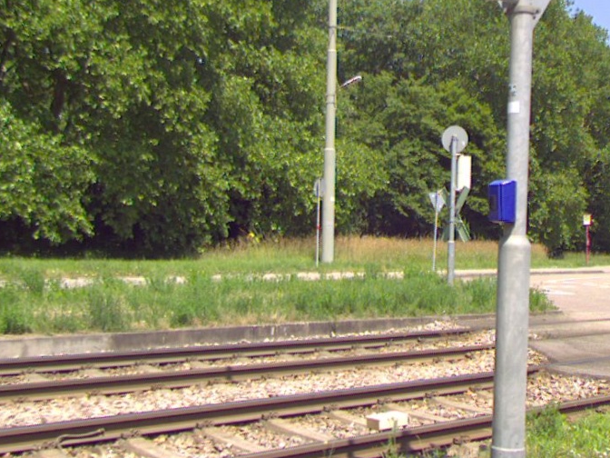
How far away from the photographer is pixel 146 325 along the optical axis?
11387mm

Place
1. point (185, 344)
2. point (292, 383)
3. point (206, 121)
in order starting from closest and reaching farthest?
point (292, 383)
point (185, 344)
point (206, 121)

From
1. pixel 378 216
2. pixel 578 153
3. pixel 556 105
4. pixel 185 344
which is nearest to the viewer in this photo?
pixel 185 344

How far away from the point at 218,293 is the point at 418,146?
43.9 m

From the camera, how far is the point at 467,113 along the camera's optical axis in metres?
61.4

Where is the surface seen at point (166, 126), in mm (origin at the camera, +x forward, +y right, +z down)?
(32464, -4921, -3511)

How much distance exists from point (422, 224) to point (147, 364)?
1920 inches

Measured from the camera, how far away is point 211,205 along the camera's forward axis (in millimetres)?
36858

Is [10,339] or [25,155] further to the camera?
[25,155]

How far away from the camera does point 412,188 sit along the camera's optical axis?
5803 centimetres

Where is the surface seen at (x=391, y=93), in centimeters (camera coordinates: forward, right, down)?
(5949, 578, -865)

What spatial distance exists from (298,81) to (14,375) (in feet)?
111

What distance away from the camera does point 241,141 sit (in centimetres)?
3673

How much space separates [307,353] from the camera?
38.2 ft

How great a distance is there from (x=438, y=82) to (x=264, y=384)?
215ft

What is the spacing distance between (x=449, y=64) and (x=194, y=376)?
63.7 m

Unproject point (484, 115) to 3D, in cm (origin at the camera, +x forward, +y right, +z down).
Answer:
(6200, 1248, -754)

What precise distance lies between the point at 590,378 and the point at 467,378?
129 cm

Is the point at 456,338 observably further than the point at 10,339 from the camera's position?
Yes

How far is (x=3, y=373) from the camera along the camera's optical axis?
9137 millimetres

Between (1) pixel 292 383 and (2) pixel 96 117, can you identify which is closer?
(1) pixel 292 383

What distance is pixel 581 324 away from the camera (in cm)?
1420

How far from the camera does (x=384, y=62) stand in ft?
232
